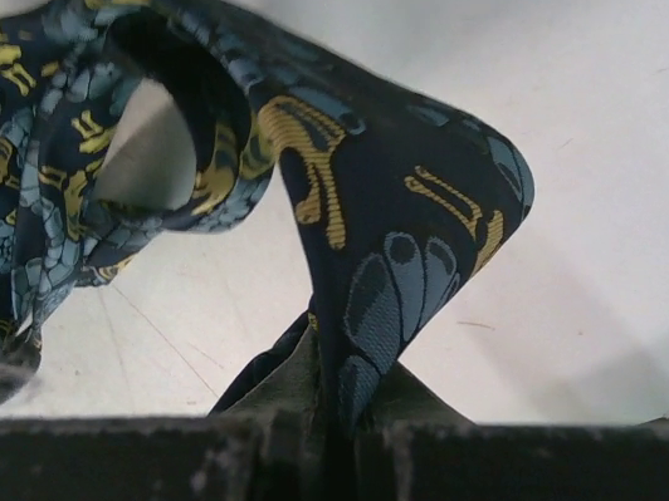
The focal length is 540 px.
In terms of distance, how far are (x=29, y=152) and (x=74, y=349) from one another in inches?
5.28

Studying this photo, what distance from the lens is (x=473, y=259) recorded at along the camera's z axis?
0.118 meters

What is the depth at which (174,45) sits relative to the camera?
0.200m

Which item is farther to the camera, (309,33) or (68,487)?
(309,33)

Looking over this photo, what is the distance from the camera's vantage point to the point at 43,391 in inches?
13.44

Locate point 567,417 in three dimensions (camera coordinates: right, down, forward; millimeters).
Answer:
(106, 76, 242)

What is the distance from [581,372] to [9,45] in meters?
0.271

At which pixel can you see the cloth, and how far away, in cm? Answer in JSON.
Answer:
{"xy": [379, 236], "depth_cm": 9.6}

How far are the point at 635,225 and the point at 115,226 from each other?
21.8 centimetres

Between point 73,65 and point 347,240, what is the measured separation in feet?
0.577

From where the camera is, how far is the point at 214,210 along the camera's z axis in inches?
8.78

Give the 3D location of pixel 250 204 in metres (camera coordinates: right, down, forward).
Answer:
(-0.035, -0.019, 0.227)

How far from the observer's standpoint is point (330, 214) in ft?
0.307

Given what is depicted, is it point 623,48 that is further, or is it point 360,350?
point 623,48

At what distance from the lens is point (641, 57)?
173 mm

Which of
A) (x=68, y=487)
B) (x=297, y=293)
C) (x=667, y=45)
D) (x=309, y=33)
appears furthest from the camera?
(x=297, y=293)

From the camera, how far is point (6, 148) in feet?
0.788

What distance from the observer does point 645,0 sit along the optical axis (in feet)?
0.543
